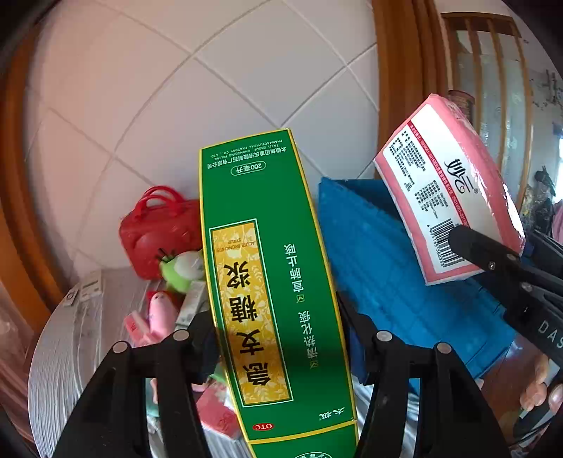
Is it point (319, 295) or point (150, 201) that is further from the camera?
point (150, 201)

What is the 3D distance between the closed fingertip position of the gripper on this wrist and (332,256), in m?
0.464

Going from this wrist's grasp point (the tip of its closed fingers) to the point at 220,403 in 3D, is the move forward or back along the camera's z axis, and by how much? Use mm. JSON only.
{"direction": "forward", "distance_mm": 146}

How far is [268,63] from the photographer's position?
0.539 metres

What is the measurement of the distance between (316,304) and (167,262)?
452 mm

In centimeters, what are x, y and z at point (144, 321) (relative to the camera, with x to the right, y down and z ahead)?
(-30.4, 17.6, 38.5)

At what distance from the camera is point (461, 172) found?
89mm

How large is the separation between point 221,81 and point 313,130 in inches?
14.44

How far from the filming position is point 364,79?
661 millimetres

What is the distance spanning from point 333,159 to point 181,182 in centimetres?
55.7

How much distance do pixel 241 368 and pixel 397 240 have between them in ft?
0.996

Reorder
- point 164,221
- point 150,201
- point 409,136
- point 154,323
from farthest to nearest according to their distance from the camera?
point 150,201 > point 164,221 > point 154,323 > point 409,136

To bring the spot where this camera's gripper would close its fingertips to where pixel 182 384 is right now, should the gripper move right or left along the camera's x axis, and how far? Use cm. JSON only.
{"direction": "left", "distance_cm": 3.1}

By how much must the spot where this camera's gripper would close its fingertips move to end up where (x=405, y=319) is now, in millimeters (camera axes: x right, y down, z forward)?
(205, 97, 177)

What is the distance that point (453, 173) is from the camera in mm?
94

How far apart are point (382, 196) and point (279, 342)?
62.6cm

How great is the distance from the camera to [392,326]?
344 mm

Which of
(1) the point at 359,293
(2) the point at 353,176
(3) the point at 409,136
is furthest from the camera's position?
(2) the point at 353,176

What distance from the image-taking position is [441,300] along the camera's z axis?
0.739 feet

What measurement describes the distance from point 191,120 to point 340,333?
68.9 cm

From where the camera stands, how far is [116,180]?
53.6cm

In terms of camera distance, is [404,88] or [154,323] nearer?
[154,323]

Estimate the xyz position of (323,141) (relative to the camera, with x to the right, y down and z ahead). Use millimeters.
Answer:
(151, -366, 741)

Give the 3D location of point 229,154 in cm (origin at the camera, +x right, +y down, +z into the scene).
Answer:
(-3.0, -4.8, 11.5)

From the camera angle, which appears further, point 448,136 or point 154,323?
point 154,323

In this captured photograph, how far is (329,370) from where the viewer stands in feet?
0.276

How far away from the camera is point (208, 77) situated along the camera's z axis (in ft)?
1.648
